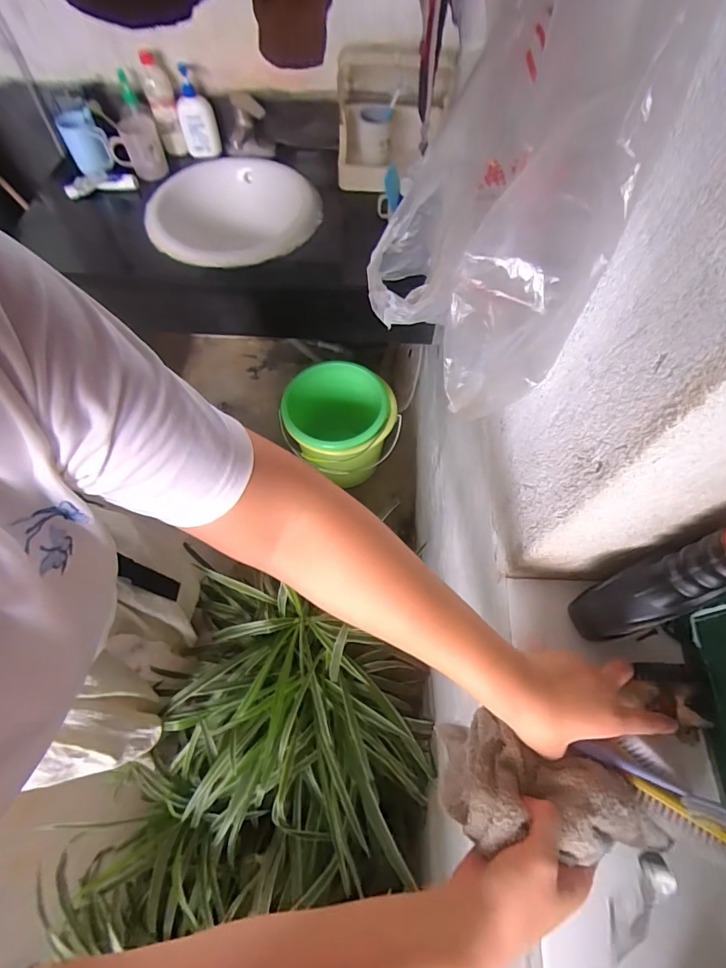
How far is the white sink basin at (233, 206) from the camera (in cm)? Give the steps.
Endpoints: (144, 213), (323, 213)
Real size ≈ 44.1 cm
Size in the image = 323 - 144 = 179 px
Focal length ≈ 450 px
Depth = focal length × real size / size in the image = 450 × 44.1 / 179 = 110.9 cm
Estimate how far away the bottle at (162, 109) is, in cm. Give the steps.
Endpoints: (145, 47), (177, 156)
Real size ≈ 28.1 cm
Size in the image = √((177 - 145)² + (156 - 47)²) = 114 px
Depth = focal length × real size / size in the image = 450 × 28.1 / 114 = 110.9 cm
